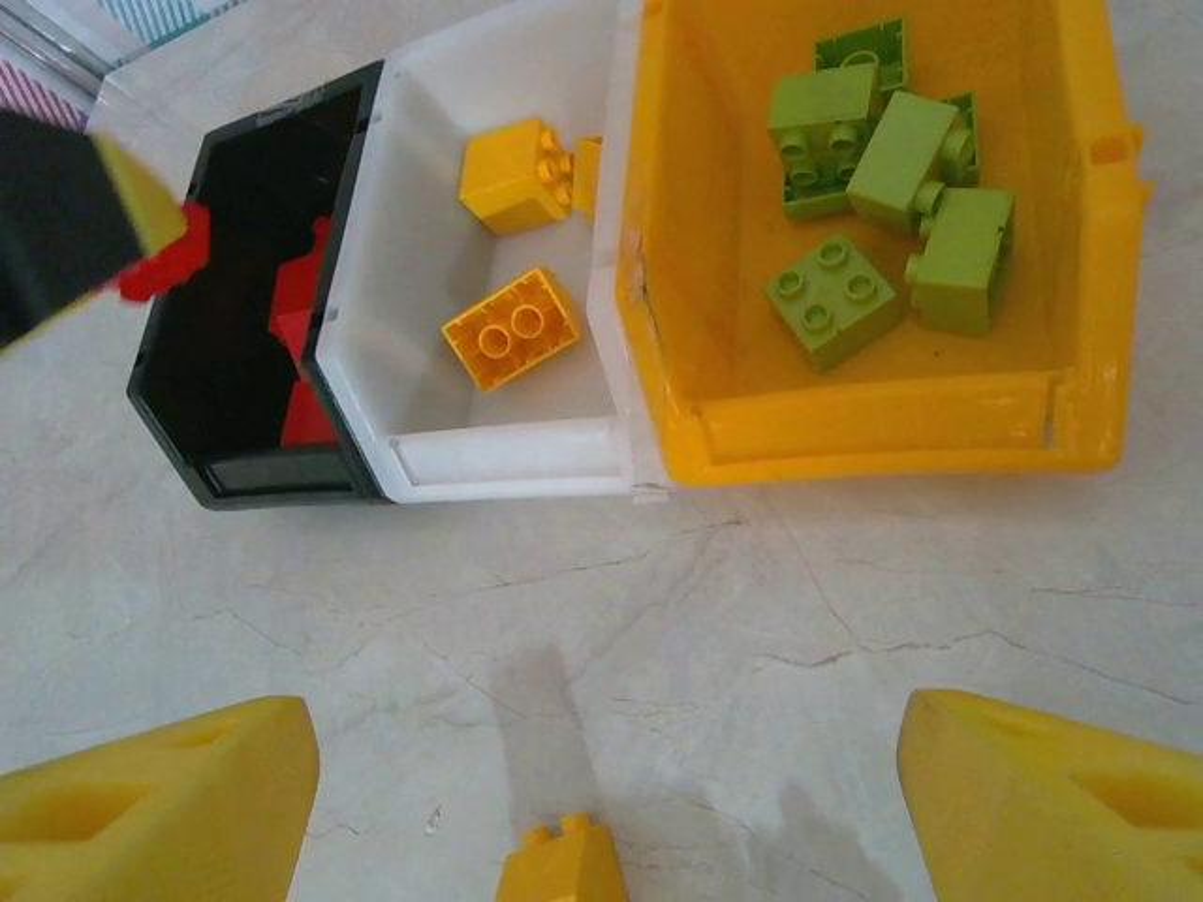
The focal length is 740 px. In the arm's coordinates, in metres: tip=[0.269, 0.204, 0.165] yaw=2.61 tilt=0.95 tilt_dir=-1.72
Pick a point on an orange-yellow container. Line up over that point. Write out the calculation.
Orange-yellow container: at (1029, 399)
Where the gripper would land: (840, 747)
Gap right in the image ≈ 0.066 m
Gap up in the image ≈ 0.079 m
Image right, in the arm's axes = (cos(yaw), sin(yaw)) = (cos(2.61), sin(2.61)) = (-0.862, 0.507)
Image up, in the arm's axes = (-sin(yaw), cos(yaw)) = (-0.507, -0.862)
Move = gap right × image right + gap up × image up = 0.066 × (-0.862, 0.507) + 0.079 × (-0.507, -0.862) = (-0.097, -0.035) m
Goal = tip + move = (0.269, 0.204) + (-0.097, -0.035) = (0.172, 0.169) m
Distance to move = √((-0.097)² + (-0.035)²) = 0.103 m
Already lined up (within 0.02 m)? 0.103 ≥ 0.02, so no
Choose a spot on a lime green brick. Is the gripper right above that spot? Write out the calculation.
Lime green brick: at (833, 295)
Where the gripper would land: (840, 747)
Gap right in the image ≈ 0.021 m
Gap up in the image ≈ 0.135 m
Image right, in the arm's axes = (cos(yaw), sin(yaw)) = (cos(2.61), sin(2.61)) = (-0.862, 0.507)
Image up, in the arm's axes = (-sin(yaw), cos(yaw)) = (-0.507, -0.862)
Move = gap right × image right + gap up × image up = 0.021 × (-0.862, 0.507) + 0.135 × (-0.507, -0.862) = (-0.087, -0.106) m
Goal = tip + move = (0.269, 0.204) + (-0.087, -0.106) = (0.182, 0.098) m
Distance to move = √((-0.087)² + (-0.106)²) = 0.137 m
Lined up (within 0.02 m)? 0.137 ≥ 0.02, so no
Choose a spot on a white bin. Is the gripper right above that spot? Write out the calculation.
White bin: at (566, 431)
Where the gripper would land: (840, 747)
Gap right in the image ≈ -0.066 m
Gap up in the image ≈ 0.098 m
Image right, in the arm's axes = (cos(yaw), sin(yaw)) = (cos(2.61), sin(2.61)) = (-0.862, 0.507)
Image up, in the arm's axes = (-sin(yaw), cos(yaw)) = (-0.507, -0.862)
Move = gap right × image right + gap up × image up = -0.066 × (-0.862, 0.507) + 0.098 × (-0.507, -0.862) = (0.007, -0.118) m
Goal = tip + move = (0.269, 0.204) + (0.007, -0.118) = (0.276, 0.086) m
Distance to move = √(0.007² + (-0.118)²) = 0.118 m
Lined up (within 0.02 m)? 0.118 ≥ 0.02, so no
